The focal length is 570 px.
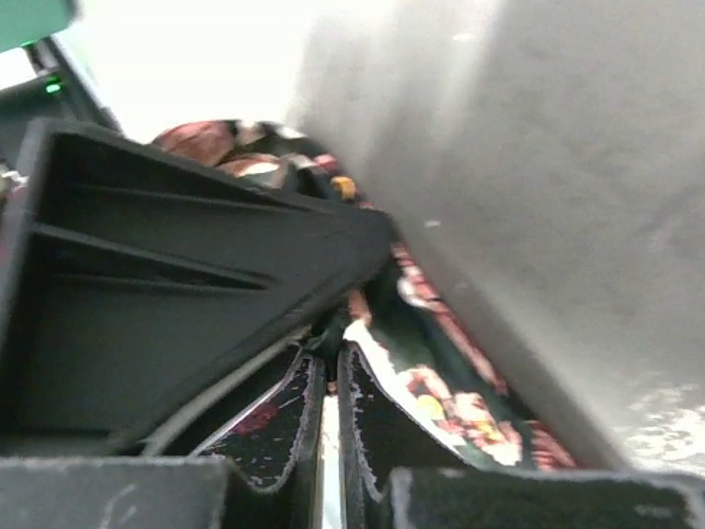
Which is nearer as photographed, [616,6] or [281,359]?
[616,6]

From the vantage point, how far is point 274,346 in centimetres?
11.8

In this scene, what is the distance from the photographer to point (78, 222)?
0.114 metres

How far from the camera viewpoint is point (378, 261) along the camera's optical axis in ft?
0.435

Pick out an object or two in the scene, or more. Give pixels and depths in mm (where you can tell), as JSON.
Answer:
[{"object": "flat tie", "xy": [443, 387]}, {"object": "table", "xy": [609, 214], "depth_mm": 88}]

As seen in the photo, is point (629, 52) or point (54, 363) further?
point (54, 363)

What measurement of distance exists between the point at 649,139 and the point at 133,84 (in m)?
0.282

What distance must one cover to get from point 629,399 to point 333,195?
0.084 meters

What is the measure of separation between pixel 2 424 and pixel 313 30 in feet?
0.339

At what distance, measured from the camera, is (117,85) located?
1.078ft

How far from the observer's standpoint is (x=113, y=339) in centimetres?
10.6

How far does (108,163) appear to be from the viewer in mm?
117

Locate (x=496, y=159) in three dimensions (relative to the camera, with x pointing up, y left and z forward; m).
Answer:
(0.019, -0.026, 0.103)

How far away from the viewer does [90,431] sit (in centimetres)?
9.5

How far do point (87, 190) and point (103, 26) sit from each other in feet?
0.713

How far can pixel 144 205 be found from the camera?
12.1cm

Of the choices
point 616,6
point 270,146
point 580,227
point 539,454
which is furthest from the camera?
point 270,146

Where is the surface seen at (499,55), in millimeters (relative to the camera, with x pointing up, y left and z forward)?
(34, -24, 91)
